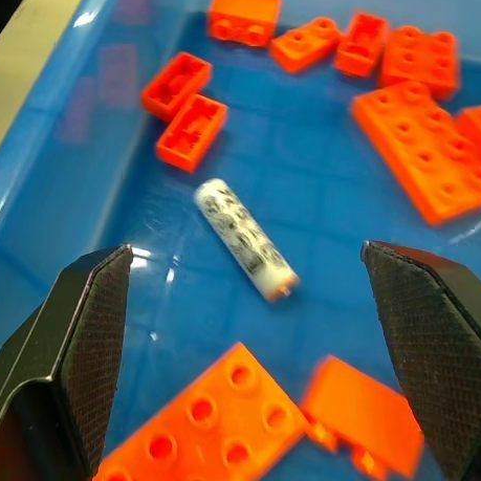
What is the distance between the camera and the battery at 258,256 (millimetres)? Roughly 148 millimetres.
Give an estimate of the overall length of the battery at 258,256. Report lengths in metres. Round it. 0.05 metres, roughly.
